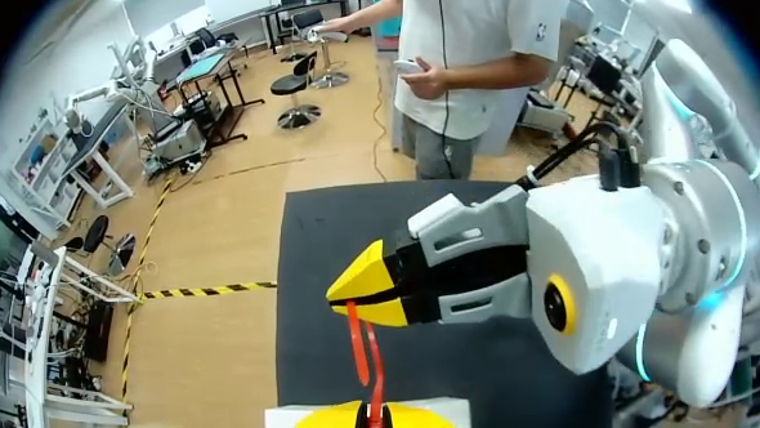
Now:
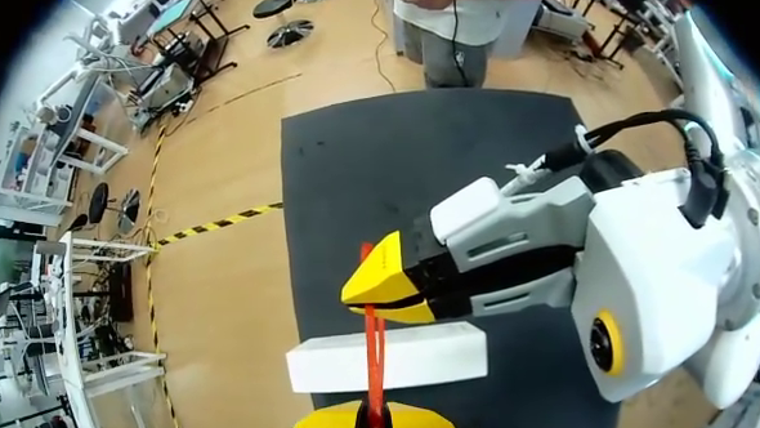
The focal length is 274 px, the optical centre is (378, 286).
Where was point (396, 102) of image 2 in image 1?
[390, 189]
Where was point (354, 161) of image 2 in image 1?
[349, 241]
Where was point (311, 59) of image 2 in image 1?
[314, 146]
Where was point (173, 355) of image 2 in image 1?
[140, 408]
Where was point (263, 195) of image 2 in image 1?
[253, 270]
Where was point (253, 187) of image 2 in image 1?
[244, 261]
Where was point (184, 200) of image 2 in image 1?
[177, 259]
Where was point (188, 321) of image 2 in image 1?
[161, 380]
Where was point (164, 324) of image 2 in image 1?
[135, 376]
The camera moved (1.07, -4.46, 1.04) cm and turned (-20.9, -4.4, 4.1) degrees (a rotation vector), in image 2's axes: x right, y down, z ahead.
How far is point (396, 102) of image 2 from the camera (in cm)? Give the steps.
In image 1: (390, 189)
Lens distortion: too large to triangulate
Depth ≈ 46.0 cm
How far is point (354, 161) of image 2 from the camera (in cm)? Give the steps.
In image 1: (349, 241)
Lens distortion: too large to triangulate
Depth ≈ 46.8 cm
